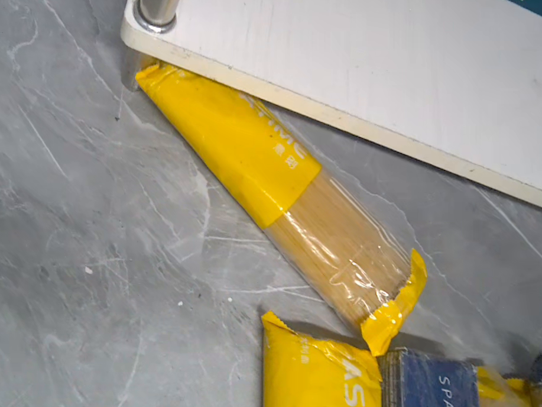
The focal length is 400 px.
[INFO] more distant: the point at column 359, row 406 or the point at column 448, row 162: point at column 448, row 162
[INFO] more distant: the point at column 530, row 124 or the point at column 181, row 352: point at column 530, row 124
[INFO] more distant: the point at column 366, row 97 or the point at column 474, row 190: point at column 474, row 190
